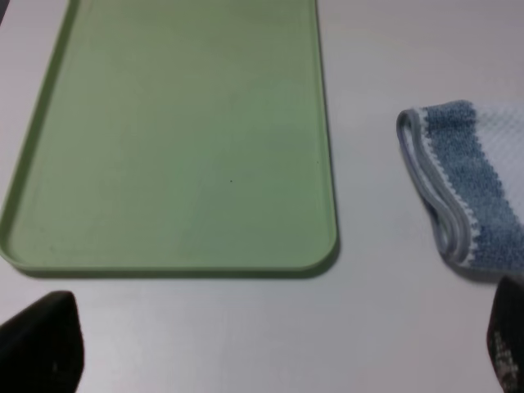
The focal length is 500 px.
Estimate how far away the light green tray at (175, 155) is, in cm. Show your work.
Physical size ≈ 25.3 cm
Edges: (26, 137), (327, 137)
Size in the image = 327 - 26 = 301 px
Depth = focal length * physical size / size in the image = 500 * 25.3 / 301 = 42.0 cm
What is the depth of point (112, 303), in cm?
34.8
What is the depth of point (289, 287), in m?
0.36
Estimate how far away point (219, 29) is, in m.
0.51
